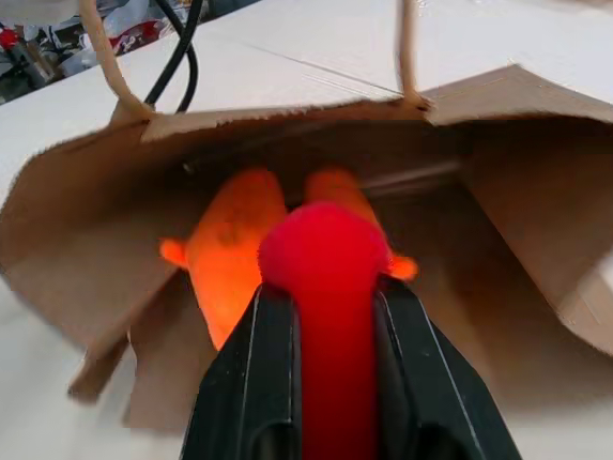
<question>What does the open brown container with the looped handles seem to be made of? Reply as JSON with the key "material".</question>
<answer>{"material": "paper"}</answer>
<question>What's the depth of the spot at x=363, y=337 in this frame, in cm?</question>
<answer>7.6</answer>
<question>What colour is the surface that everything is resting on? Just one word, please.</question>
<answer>White</answer>
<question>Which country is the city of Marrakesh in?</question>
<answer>Morocco</answer>
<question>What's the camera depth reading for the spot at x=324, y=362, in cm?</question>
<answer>7.4</answer>
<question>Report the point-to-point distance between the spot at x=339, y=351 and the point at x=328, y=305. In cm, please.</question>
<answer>0.9</answer>
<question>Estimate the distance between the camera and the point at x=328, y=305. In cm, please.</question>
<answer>7.8</answer>
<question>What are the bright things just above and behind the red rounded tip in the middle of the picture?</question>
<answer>They are two orange, rounded, soft-looking shapes, each with a small nub sticking out at its outer side.</answer>
